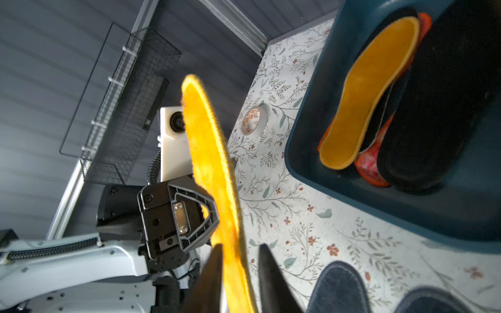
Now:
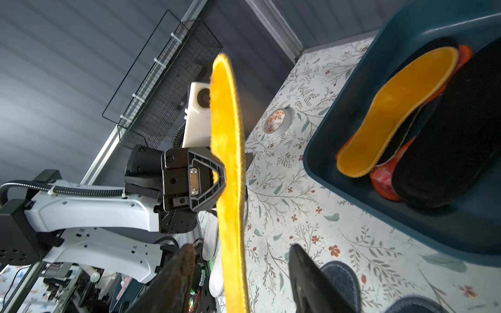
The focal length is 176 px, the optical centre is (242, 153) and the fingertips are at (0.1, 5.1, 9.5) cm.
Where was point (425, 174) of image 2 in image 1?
[409, 154]
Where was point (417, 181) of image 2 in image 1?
[403, 163]
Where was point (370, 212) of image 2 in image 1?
[359, 205]
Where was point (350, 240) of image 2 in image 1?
[347, 236]
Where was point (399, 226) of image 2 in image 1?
[389, 217]
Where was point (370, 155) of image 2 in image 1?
[351, 143]
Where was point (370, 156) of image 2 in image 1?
[351, 144]
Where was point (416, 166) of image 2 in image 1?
[399, 147]
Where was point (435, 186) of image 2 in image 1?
[421, 165]
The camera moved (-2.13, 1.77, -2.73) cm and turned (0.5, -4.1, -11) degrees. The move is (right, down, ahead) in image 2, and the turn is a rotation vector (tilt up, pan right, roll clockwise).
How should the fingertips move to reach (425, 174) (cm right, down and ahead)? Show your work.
Match in image 1: (409, 154)
Lens distortion: small, but non-square pixels can throw off triangulation
Depth by eye: about 21.7 cm
Right of the camera: about 22.7 cm
Down from the camera: about 2.4 cm
From the fingertips = (right, down, depth) - fingertips = (22.7, 2.4, 21.7) - (0.1, 5.1, 9.5) = (22.6, -2.7, 12.2) cm
Would closing now pinch that exact spot? no
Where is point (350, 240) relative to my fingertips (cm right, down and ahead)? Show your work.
Match in image 1: (347, 236)
Lens distortion: small
Corrected for the turn = (347, 236) rotated by (-0.5, 4.1, 11) degrees = (346, 262)
Parallax in y = 262 - 240 = 22 px
Pixels from centre = 262 - 153 = 109 px
Depth = (focal length * move down - pixels from centre * move ahead) / parallax = (176 * 1.77 - 109 * (-2.73)) / 22 = (311.52 - (-297.57)) / 22 = 609.09 / 22 = 27.7 cm
Right of the camera: about 17.1 cm
Down from the camera: about 12.9 cm
From the fingertips = (right, down, depth) - fingertips = (17.1, 12.9, 27.7) - (0.1, 5.1, 9.5) = (17.0, 7.8, 18.2) cm
Would closing now pinch that exact spot? no
